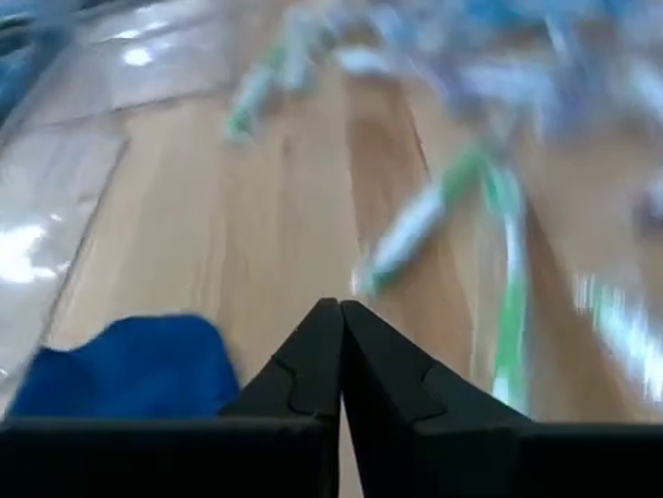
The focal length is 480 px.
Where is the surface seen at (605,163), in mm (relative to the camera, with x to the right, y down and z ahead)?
(142, -44, 254)

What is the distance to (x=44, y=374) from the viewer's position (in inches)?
8.34

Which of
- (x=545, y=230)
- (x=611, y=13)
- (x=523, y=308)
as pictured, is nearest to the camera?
(x=523, y=308)

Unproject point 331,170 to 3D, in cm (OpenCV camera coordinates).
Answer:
(-0.1, -4.8, 29.0)

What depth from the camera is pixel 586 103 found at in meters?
0.262

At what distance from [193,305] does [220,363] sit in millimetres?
42

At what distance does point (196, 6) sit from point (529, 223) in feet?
1.615

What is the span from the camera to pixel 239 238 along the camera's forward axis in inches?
10.40

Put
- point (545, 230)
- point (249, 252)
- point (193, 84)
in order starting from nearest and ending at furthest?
point (545, 230) → point (249, 252) → point (193, 84)

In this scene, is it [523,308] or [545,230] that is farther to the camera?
[545,230]

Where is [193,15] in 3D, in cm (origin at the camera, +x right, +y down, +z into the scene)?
(-15.9, -26.9, 53.4)

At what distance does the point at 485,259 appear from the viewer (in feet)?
0.737

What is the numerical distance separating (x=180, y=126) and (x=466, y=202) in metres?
0.229

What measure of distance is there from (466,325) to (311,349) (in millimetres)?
138

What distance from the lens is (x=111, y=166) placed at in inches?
13.46

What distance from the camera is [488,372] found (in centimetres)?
18.6

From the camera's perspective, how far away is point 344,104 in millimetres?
340

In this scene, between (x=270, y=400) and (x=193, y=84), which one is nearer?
(x=270, y=400)

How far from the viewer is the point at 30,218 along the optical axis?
1.032 feet

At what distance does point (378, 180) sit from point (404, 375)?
214mm

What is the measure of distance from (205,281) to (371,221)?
0.093 metres

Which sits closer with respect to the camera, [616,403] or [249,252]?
[616,403]

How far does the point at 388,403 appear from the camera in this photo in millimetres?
69
